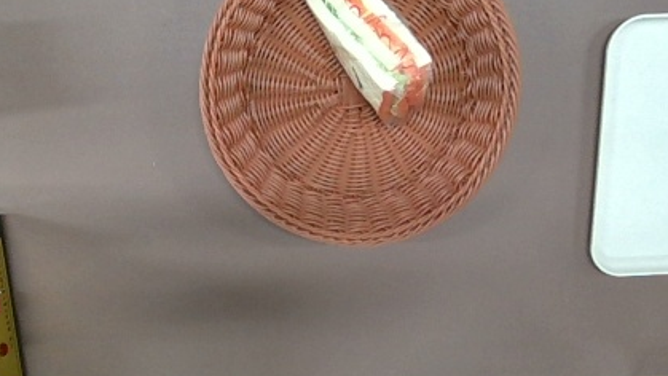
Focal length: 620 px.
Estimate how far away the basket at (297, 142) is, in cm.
56.7
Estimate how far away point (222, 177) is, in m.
0.65
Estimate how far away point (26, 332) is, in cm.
70.5
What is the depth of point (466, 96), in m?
0.60
